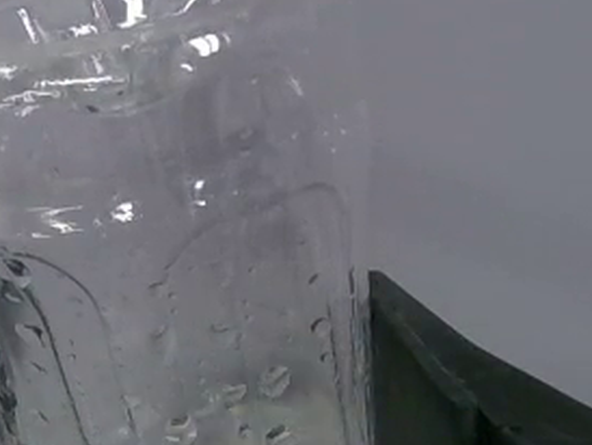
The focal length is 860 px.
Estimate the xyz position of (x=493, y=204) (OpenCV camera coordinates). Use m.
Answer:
(0.150, -0.015, 0.669)

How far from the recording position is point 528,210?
2.121 feet

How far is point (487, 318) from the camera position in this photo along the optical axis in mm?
724

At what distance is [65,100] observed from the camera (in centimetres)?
13.1

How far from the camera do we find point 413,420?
110 millimetres

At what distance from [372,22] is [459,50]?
0.09 meters

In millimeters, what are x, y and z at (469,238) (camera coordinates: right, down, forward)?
(138, 12, 702)

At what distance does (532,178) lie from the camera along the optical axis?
630 mm

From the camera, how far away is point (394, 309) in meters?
0.13

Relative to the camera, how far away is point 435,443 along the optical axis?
101mm

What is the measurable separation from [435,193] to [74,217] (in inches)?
23.66

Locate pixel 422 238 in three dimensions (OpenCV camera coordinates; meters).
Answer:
(0.106, 0.013, 0.744)

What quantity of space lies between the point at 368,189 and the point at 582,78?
0.759 ft

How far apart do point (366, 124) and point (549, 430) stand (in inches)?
25.61

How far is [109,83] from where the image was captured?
133 millimetres

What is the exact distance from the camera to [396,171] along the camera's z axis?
2.412 feet
